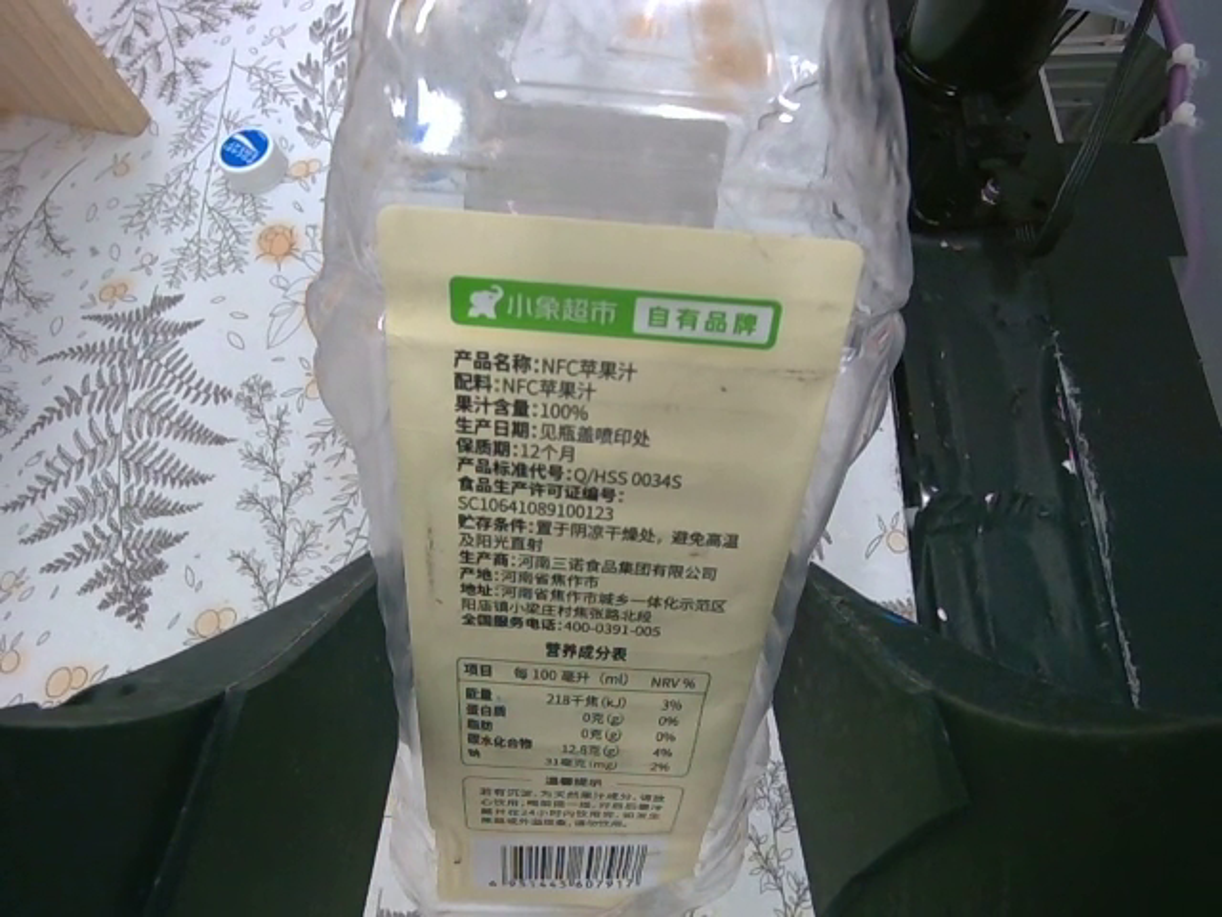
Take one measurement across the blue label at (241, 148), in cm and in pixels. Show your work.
Physical size ≈ 2.4 cm
Endpoints: (222, 148), (270, 148)
Size in the image = 270 - 222 = 48 px
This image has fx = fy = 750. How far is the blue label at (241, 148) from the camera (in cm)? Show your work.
Distance = focal length × physical size / size in the image = 750 × 2.4 / 48 = 37.5 cm
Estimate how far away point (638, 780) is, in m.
0.122
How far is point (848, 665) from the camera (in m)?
0.094
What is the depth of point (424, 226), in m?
0.077
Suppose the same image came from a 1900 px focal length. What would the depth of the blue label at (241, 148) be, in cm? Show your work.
Distance = focal length × physical size / size in the image = 1900 × 2.4 / 48 = 95.0 cm
